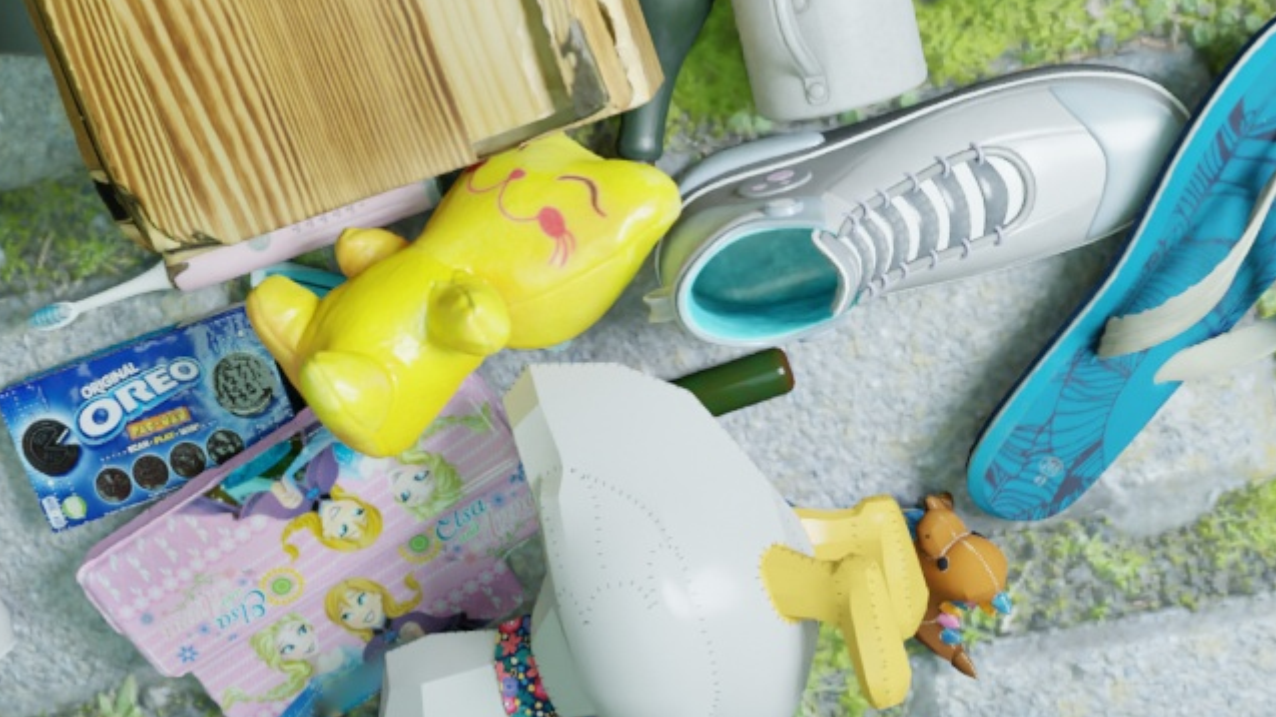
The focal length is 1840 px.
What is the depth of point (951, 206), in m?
0.78
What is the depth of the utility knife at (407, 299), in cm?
93.7
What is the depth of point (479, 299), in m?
0.80
